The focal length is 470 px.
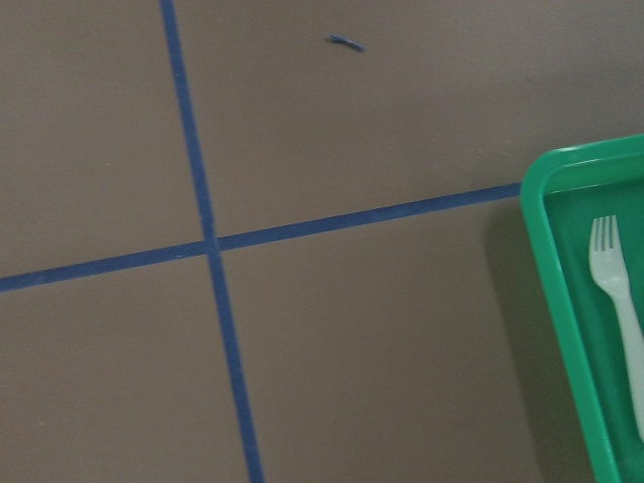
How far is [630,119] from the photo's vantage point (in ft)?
1.176

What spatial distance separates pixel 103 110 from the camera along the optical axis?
35.7 cm

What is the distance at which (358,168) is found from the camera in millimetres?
354

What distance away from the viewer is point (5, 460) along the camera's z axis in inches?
12.77

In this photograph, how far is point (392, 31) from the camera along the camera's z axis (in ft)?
1.205

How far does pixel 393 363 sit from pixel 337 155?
160 mm

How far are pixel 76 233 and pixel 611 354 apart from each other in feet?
1.288

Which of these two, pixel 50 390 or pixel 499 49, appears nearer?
pixel 50 390

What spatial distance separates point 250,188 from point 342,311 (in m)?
0.115

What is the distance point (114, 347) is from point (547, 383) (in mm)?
311

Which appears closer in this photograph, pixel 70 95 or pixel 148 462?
pixel 148 462

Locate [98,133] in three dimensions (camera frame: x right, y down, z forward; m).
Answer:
(-0.170, -0.084, 0.355)

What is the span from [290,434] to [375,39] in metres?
0.303

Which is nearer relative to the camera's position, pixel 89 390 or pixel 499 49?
pixel 89 390

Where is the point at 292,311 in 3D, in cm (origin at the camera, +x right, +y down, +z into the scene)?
(-2.2, 4.9, 33.9)

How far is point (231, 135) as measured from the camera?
1.169 feet

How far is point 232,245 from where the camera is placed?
34.6cm

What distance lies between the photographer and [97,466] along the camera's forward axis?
0.324 metres

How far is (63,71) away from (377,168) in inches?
10.02

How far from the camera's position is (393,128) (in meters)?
0.358

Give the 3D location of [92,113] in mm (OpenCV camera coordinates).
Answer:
(-176, -100, 357)
